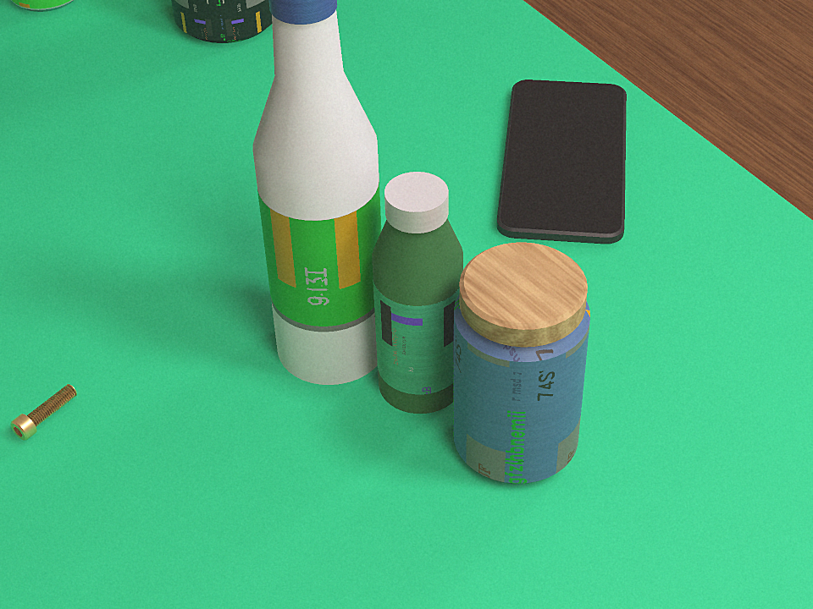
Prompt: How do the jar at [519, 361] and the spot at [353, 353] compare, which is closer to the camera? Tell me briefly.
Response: The jar at [519, 361], it seems.

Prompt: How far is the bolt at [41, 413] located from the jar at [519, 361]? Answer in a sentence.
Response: That's roughly 26.0 centimeters.

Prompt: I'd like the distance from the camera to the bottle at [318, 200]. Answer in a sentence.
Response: The depth is 65.4 centimeters.

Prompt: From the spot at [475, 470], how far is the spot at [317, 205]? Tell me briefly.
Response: Approximately 15.4 centimeters.

